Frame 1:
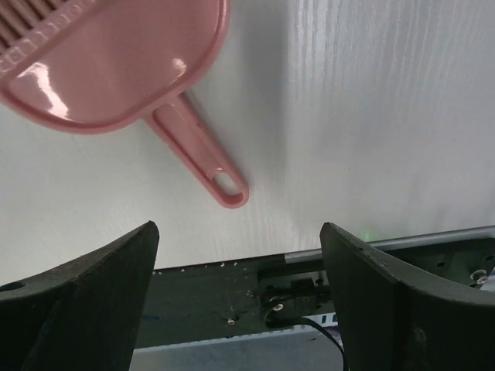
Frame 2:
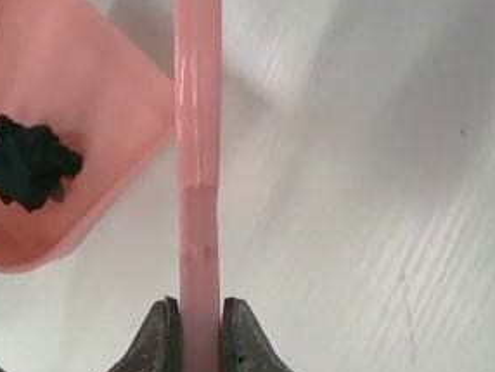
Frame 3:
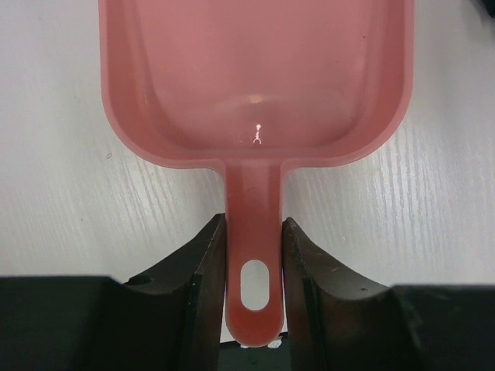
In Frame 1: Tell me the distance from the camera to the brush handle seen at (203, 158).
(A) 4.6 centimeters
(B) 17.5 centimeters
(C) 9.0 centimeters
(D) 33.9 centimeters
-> (B) 17.5 centimeters
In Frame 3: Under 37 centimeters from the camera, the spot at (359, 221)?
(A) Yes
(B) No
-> (A) Yes
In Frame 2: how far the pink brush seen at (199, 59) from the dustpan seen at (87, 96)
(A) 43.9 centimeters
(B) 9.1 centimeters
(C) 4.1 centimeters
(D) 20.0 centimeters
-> (D) 20.0 centimeters
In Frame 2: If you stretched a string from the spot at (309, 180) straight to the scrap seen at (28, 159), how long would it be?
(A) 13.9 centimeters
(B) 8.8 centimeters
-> (A) 13.9 centimeters
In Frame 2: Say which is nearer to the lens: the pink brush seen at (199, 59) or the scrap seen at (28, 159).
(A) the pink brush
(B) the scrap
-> (A) the pink brush
